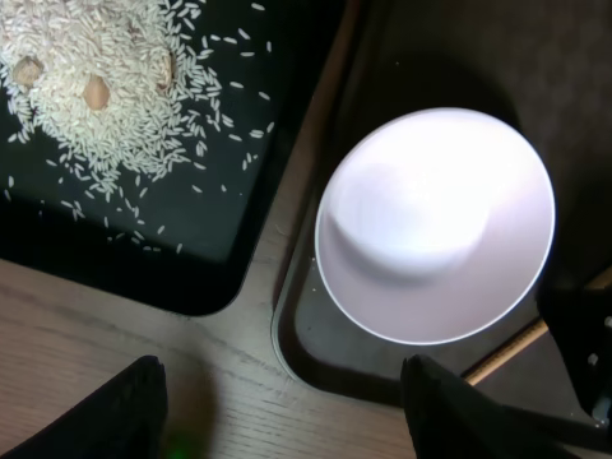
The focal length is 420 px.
Give me the direct distance from the surface at (208, 75) to the surface at (425, 378).
A) 92 millimetres
B) 395 millimetres
C) 191 millimetres
C) 191 millimetres
What depth does the camera see the surface at (407, 87) at?
A) 232 millimetres
B) 363 millimetres
C) 568 millimetres
A) 232 millimetres
depth of the surface at (208, 75)
A) 109 millimetres
B) 218 millimetres
B) 218 millimetres
